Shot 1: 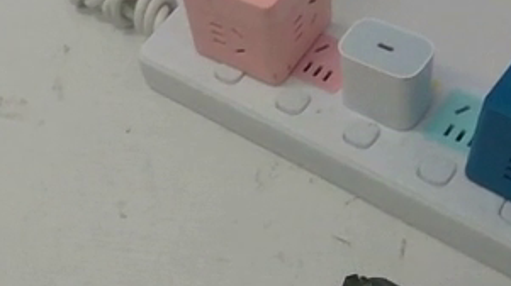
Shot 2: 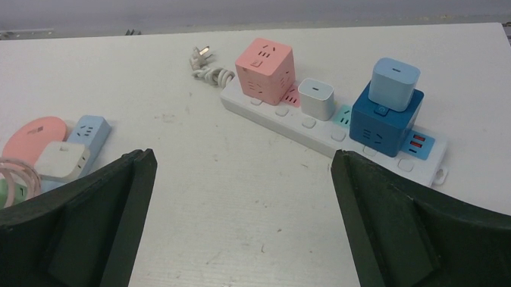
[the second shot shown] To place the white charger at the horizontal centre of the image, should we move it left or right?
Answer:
Right.
